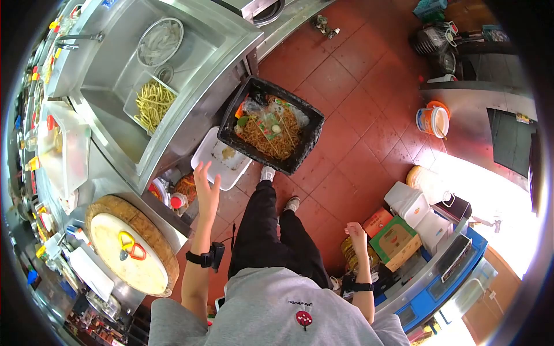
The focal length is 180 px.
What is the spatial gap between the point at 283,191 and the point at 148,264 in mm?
1116

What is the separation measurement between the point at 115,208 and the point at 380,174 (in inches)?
69.56

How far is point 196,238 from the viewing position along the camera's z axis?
0.367 meters

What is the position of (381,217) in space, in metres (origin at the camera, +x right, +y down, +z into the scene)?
(1.000, 0.400, 1.383)

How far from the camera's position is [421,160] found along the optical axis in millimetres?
1429

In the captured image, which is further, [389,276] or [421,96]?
[389,276]

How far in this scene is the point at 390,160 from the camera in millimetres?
1342

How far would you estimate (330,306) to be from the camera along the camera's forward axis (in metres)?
0.205

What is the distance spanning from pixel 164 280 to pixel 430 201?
6.395 ft

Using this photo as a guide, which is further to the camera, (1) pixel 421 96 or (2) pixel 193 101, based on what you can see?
(1) pixel 421 96

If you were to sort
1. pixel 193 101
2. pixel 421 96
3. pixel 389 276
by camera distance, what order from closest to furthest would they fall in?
pixel 193 101
pixel 421 96
pixel 389 276

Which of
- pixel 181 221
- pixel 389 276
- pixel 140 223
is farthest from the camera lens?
pixel 389 276

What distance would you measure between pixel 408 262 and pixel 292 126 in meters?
1.829

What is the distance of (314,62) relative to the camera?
1069 mm

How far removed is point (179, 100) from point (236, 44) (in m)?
0.210

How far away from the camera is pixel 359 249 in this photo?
451 millimetres

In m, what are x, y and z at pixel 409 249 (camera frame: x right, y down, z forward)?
(1.086, 0.596, 0.995)

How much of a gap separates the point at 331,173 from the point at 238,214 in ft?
2.617

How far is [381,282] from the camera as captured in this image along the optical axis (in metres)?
1.778

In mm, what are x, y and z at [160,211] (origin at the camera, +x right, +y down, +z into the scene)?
(-380, 128, 506)

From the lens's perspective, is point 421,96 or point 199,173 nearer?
point 199,173

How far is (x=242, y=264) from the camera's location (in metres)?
0.440

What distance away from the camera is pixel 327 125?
1214 mm
